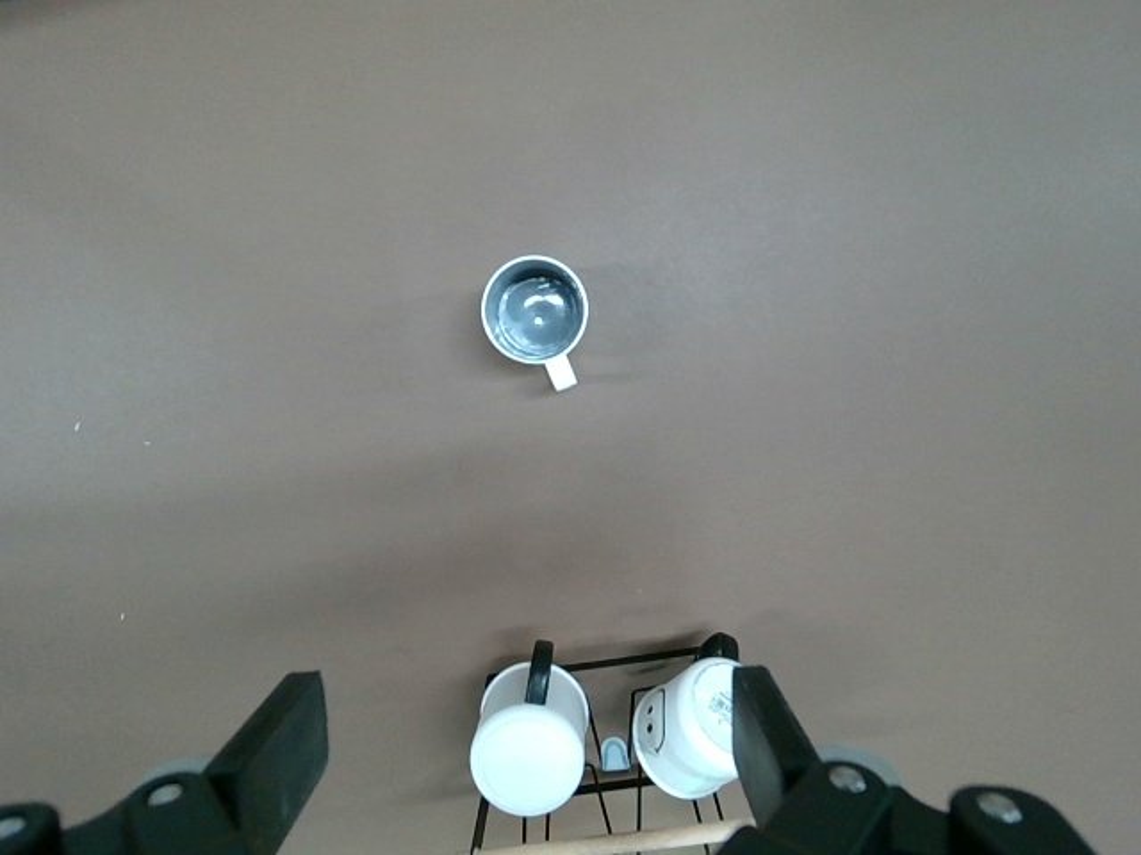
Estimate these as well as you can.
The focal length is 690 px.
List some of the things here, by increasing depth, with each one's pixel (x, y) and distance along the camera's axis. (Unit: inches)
- white mug with blue interior: [526, 757], 20.3 in
- white mug with blue interior: [533, 307], 23.9 in
- black wire dish rack: [596, 786], 25.2 in

